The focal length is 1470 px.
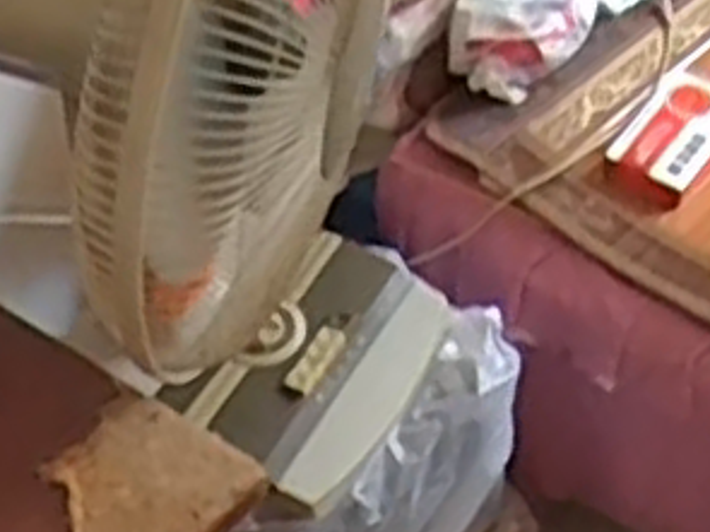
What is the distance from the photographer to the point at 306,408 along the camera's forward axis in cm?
115.4

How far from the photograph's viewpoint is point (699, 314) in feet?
4.033

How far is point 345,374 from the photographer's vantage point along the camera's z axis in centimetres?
117.7

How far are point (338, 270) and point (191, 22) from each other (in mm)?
493

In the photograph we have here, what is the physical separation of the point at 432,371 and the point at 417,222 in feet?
0.766

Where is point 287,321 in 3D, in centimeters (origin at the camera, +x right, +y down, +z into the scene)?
(-5.3, 4.5, 119.4)

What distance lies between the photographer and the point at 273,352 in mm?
1173

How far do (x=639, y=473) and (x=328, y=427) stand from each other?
0.348 metres

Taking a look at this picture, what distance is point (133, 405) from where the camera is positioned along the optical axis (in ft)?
3.090

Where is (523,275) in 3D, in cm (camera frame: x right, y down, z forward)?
(15.3, 0.9, 132.6)

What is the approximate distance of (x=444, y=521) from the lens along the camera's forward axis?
119.6 cm

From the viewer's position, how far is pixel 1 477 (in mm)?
904

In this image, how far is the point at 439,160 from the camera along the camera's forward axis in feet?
4.448

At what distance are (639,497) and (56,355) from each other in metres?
0.631

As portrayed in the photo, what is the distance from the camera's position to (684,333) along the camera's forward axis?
4.010ft

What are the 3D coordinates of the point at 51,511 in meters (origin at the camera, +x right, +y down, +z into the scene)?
(-0.177, 0.145, 0.887)
